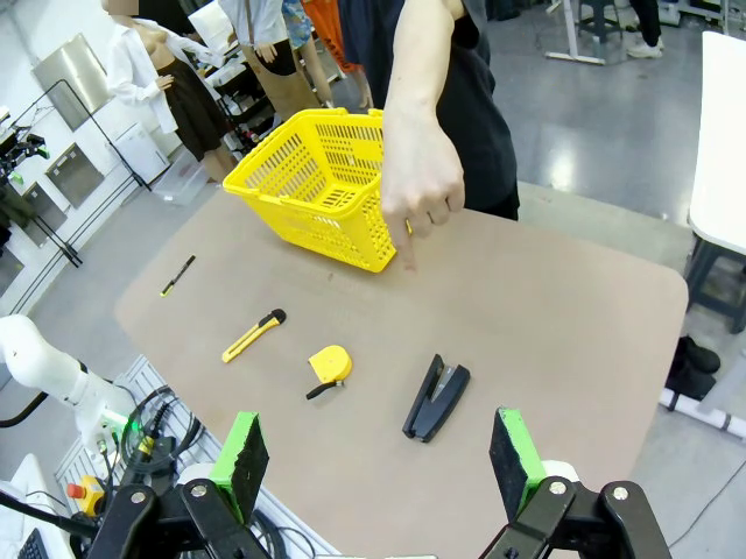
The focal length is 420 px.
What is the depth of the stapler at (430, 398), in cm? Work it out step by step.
Real span: about 4.9 cm
Edges: (418, 393), (452, 409)
Span in the image = sqrt((452 - 418)^2 + (409 - 393)^2) = 38 px
Distance = focal length * real span / span in the image = 420 * 4.9 / 38 = 54.2 cm
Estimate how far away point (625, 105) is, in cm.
224.6
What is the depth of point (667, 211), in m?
1.698
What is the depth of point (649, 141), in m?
1.992
